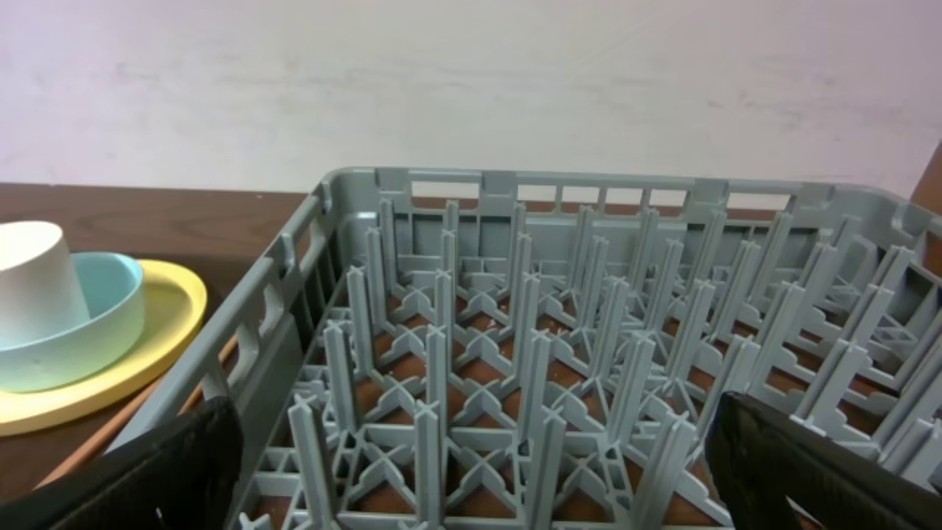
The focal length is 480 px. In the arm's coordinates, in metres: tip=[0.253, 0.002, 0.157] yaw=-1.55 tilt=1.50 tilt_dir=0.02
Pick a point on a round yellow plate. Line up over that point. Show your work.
Round yellow plate: pixel (34, 411)
Where the gripper would land: below the image
Gap right in the image ≈ -0.262 m
Gap up in the image ≈ 0.139 m
Image right, in the arm's axes = (cos(yaw), sin(yaw)) = (cos(-1.55), sin(-1.55)) = (0.021, -1.000)
Image up, in the arm's axes = (-sin(yaw), cos(yaw)) = (1.000, 0.021)
Move = gap right * image right + gap up * image up = -0.262 * (0.021, -1.000) + 0.139 * (1.000, 0.021) = (0.133, 0.265) m
Target = tip + move = (0.253, 0.002) + (0.133, 0.265) = (0.386, 0.267) m
Distance to move = sqrt(0.133^2 + 0.265^2) = 0.297 m
Lined up to begin with (within 0.02 m)? 0.297 >= 0.02, so no
